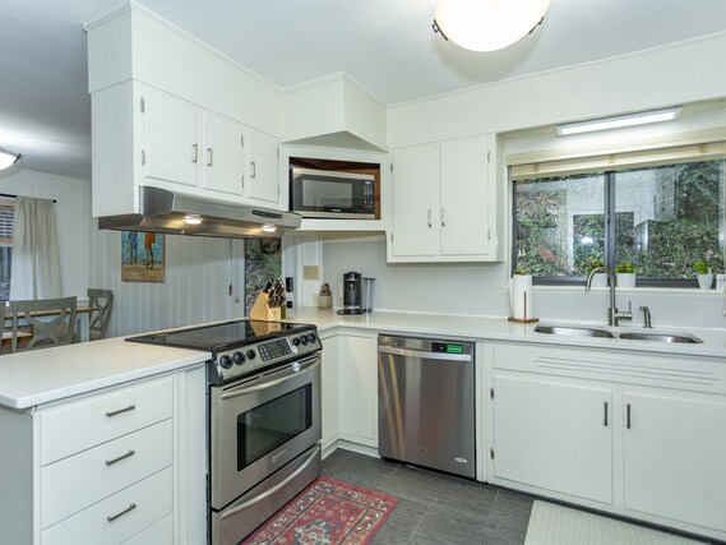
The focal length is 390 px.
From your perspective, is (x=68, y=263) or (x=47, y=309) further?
(x=68, y=263)

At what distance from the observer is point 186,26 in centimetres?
198

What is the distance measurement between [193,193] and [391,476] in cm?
204

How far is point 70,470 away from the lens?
1.29 metres

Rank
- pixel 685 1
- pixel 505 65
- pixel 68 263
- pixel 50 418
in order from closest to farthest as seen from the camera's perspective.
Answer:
pixel 50 418 → pixel 685 1 → pixel 505 65 → pixel 68 263

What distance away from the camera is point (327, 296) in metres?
3.43

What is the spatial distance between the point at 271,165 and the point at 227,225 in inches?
23.6

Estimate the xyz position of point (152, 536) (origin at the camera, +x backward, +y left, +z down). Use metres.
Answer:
(-1.55, 0.82, 1.04)

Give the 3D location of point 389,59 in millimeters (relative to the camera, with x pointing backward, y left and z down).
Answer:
(-2238, -158, -1238)

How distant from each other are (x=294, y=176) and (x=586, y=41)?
191 centimetres

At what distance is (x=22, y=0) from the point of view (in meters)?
1.77

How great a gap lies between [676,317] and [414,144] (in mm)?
2013

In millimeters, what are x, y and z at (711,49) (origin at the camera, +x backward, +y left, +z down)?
(-1972, -1840, -1178)

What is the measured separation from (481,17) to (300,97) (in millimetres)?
1543

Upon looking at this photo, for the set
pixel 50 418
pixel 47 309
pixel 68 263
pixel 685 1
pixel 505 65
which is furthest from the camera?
pixel 68 263

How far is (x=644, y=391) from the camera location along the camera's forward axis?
1.84 m

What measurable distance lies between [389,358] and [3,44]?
9.14 feet

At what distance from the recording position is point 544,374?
2.07 metres

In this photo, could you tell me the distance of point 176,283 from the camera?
436 centimetres

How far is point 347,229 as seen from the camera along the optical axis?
9.21ft

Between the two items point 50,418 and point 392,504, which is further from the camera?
point 392,504

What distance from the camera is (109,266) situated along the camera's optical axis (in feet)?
17.6

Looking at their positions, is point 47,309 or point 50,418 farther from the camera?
point 47,309
